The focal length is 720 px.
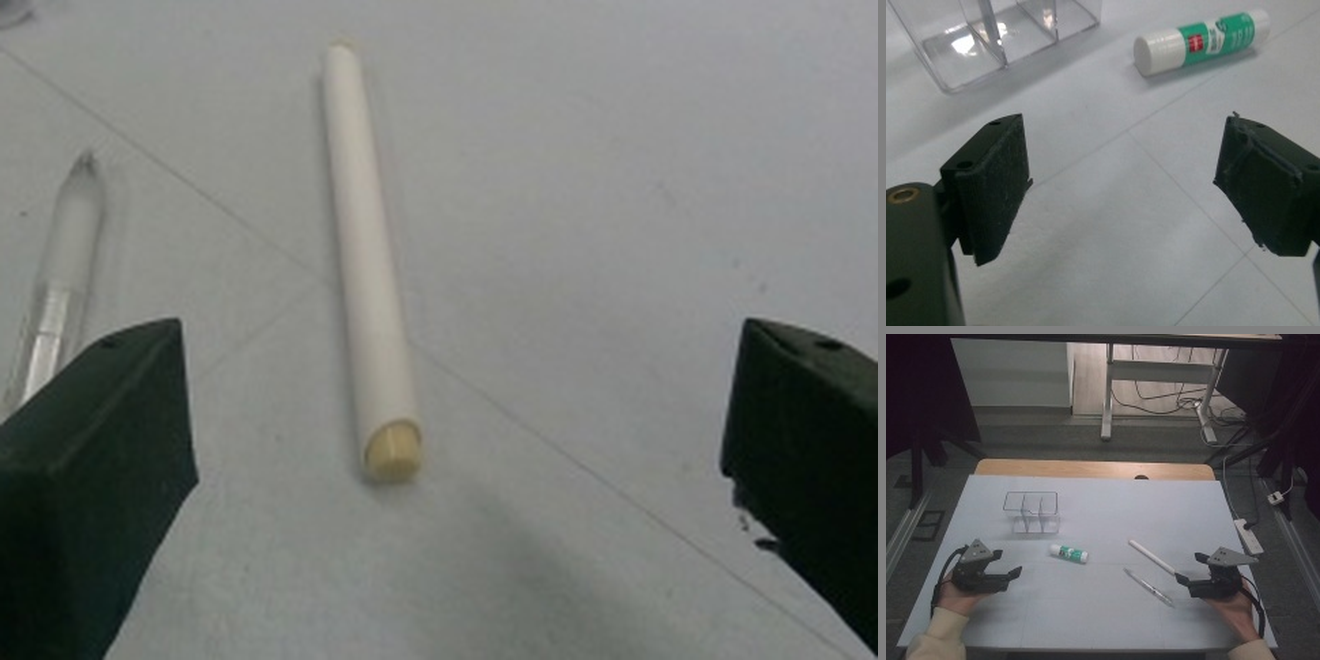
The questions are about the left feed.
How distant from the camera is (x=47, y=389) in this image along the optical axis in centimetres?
7.4

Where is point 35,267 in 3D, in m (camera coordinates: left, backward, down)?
(0.104, -0.178, -0.016)

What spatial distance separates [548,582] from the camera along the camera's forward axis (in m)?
0.137

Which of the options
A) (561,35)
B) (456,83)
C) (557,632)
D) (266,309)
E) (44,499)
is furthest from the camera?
(561,35)

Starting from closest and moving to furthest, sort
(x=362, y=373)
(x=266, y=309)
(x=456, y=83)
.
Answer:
(x=362, y=373), (x=266, y=309), (x=456, y=83)

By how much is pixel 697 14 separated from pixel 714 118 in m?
0.061

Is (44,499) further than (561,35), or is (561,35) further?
(561,35)

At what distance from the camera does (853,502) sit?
7.7 centimetres

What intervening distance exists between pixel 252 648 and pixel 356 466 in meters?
0.039

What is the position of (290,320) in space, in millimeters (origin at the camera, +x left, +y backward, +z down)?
(36, -171, -2)

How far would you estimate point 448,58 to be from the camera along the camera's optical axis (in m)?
0.241

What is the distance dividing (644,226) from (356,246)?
0.077 meters

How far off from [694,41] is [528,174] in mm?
95

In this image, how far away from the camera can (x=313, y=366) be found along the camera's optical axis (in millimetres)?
163

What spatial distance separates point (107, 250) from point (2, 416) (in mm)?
51

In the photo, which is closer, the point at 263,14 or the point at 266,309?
the point at 266,309

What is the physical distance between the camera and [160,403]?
8.4 centimetres

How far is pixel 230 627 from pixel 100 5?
0.232 m

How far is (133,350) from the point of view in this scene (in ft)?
0.273

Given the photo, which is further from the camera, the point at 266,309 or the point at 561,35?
the point at 561,35

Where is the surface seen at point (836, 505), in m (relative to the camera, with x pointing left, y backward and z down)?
(-0.042, -0.079, 0.019)

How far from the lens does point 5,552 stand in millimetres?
62

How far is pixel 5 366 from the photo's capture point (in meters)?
0.159
